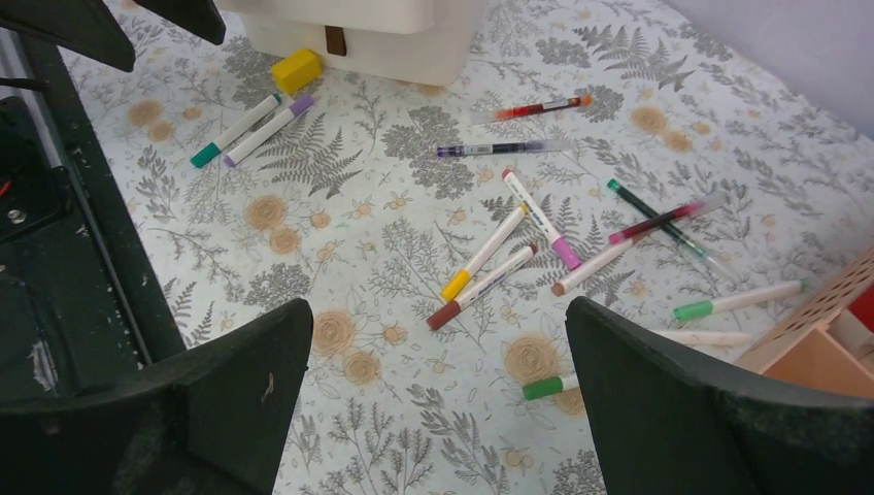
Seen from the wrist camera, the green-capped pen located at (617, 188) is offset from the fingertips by 179 mm to the right.
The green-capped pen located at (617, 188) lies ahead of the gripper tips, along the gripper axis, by 257 mm.
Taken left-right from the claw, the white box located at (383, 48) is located 62 mm to the left.
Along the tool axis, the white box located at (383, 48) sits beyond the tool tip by 400 mm.
